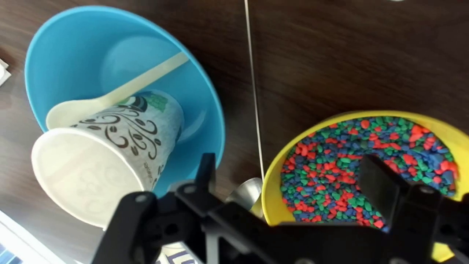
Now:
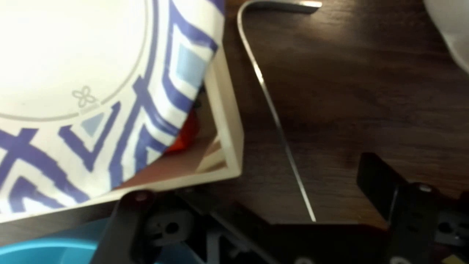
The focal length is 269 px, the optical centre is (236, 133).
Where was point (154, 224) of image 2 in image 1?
on the gripper
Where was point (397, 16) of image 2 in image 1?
out of view
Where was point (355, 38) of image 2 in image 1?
out of view
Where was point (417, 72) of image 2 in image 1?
out of view
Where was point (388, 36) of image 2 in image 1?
out of view
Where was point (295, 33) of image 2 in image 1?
out of view
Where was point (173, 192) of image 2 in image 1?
on the gripper
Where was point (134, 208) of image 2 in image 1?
on the gripper
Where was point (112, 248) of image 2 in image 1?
on the gripper
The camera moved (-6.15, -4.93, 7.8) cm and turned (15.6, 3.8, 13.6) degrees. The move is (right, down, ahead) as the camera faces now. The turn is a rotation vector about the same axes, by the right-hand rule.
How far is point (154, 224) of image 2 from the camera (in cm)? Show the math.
Match in image 1: it moves with the camera, so can't triangulate
Depth by eye ≈ 10.7 cm
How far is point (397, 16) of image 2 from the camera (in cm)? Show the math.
Match in image 1: out of view, so can't triangulate
Depth by eye ≈ 14.4 cm
